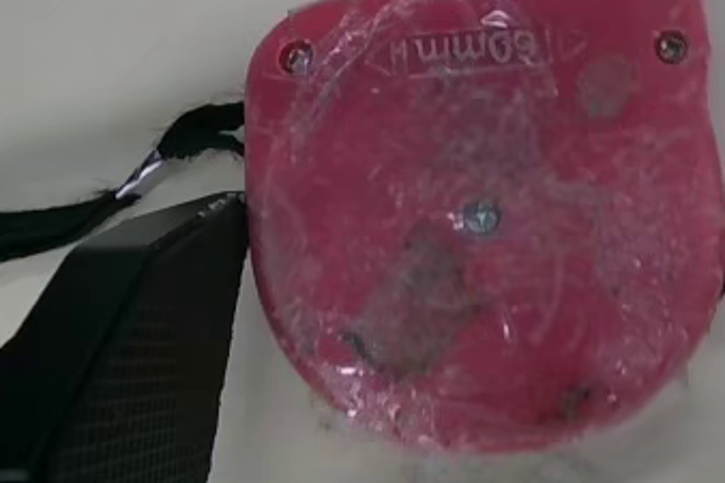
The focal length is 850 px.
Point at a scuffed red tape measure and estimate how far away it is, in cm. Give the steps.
Position in the image: (485, 174)
Opposite edges: (251, 239), (721, 192)
Apparent span = √((721 - 251)² + (239 - 192)²) = 472 px
Actual span ≈ 5.4 cm
Distance from the camera = focal length · actual span / apparent span = 850 · 5.4 / 472 = 9.7 cm
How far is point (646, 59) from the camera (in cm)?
9.7
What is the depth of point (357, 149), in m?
0.096
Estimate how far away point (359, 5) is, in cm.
10.0
